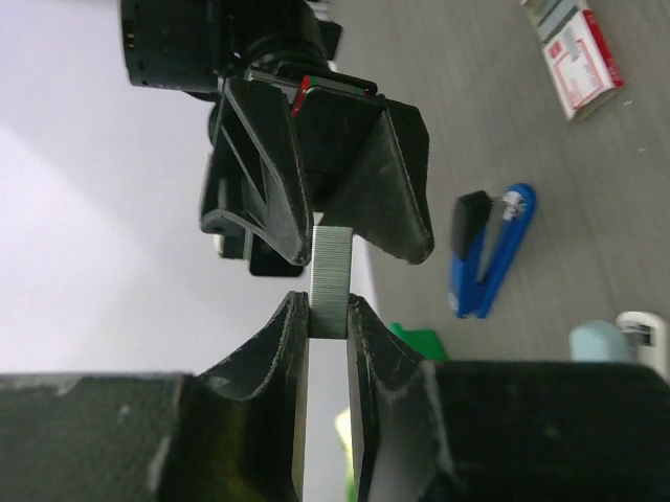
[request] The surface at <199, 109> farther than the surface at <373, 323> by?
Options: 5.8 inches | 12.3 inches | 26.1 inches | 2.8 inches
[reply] 26.1 inches
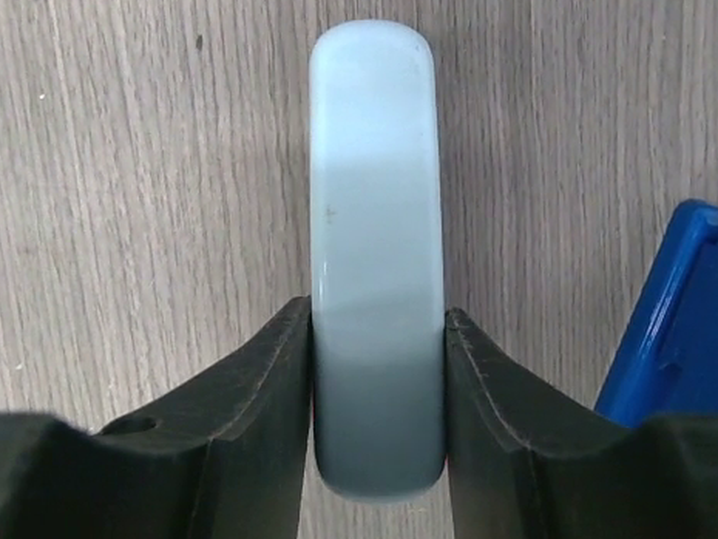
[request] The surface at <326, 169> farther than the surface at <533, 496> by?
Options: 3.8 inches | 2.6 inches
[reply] 2.6 inches
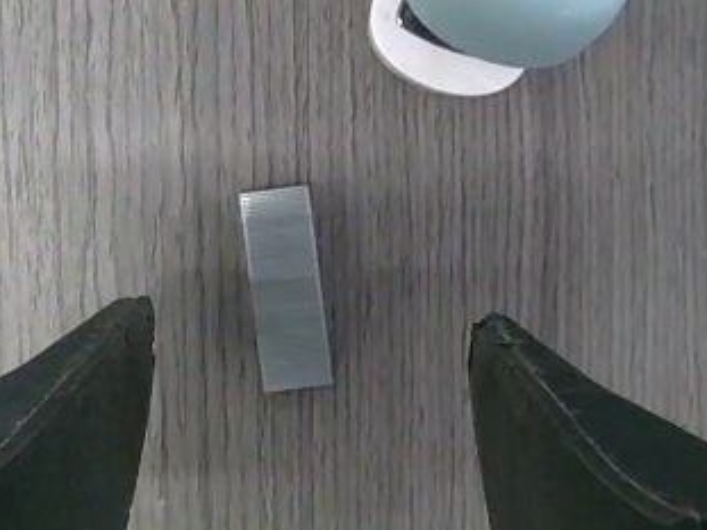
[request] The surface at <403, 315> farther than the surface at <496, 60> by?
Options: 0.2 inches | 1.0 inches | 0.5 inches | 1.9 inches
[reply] 1.9 inches
